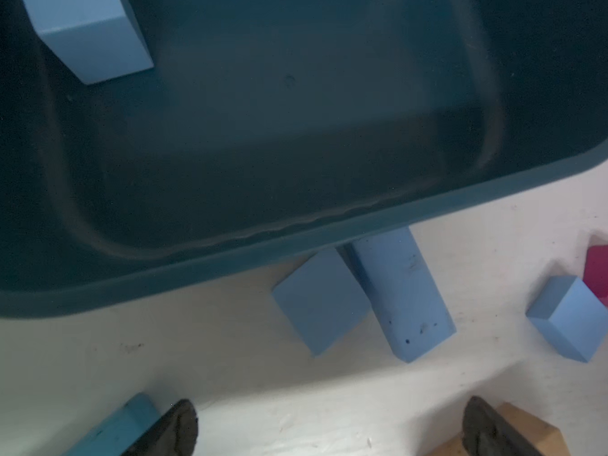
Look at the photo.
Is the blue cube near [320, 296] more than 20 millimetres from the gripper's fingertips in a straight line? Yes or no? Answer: yes
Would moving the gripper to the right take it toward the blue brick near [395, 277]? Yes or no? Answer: yes
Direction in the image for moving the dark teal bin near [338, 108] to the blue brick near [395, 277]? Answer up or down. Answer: down
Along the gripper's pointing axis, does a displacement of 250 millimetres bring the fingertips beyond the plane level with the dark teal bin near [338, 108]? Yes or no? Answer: yes
